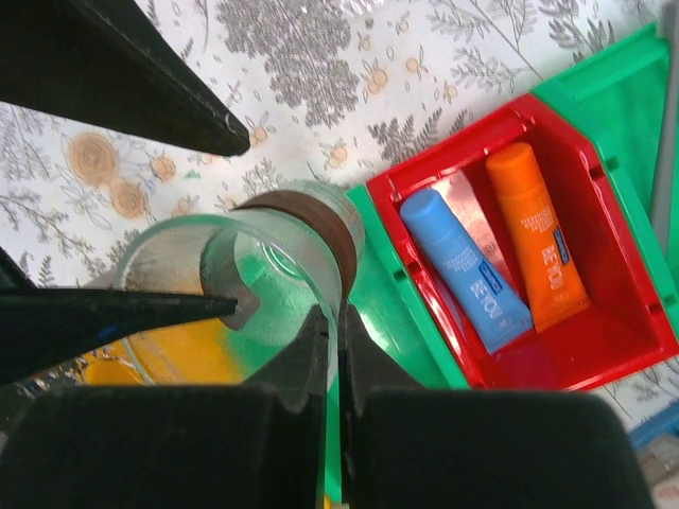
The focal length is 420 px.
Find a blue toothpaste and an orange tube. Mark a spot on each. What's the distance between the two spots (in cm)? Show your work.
Blue toothpaste: at (499, 315), depth ~ 30.6 cm
Orange tube: at (557, 296), depth ~ 30.4 cm
Difference in the image plane ~ 4.5 cm
Depth difference = 30.6 - 30.4 = 0.2 cm
Distance = sqrt(difference in the image plane**2 + depth difference**2) = sqrt(4.5**2 + 0.2**2) = 4.5 cm
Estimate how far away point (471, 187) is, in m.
0.30
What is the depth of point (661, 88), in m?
0.28
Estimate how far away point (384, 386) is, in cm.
7.7
